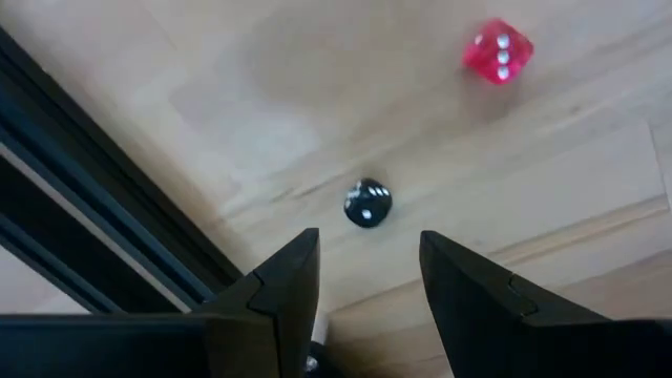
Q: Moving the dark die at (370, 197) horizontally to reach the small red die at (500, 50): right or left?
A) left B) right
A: B
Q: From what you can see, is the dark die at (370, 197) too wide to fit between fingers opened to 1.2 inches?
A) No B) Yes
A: A
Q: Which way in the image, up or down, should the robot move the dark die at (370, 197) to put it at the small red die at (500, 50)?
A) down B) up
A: B
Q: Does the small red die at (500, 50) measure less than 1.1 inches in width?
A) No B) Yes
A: B
